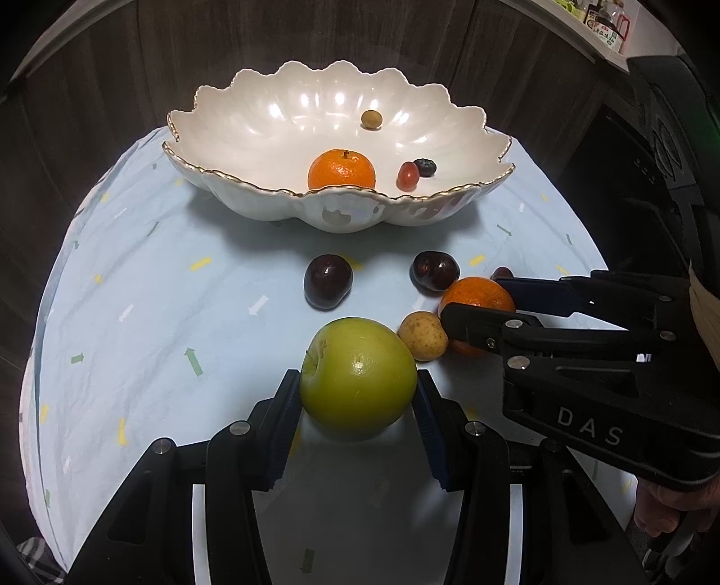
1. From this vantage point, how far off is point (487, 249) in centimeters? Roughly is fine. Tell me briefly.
20 centimeters or so.
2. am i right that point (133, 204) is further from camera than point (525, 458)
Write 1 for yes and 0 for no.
1
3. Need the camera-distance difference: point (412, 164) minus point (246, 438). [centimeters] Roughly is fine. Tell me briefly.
Around 14 centimeters, I think.
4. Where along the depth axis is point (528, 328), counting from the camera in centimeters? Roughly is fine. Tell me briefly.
Depth: 8 centimeters.
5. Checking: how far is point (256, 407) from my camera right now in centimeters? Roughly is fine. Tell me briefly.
About 9 centimeters.
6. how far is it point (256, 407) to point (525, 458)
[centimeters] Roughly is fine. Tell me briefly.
Straight line: 9 centimeters.
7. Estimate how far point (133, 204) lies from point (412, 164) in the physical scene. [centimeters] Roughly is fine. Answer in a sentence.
I get 25 centimeters.
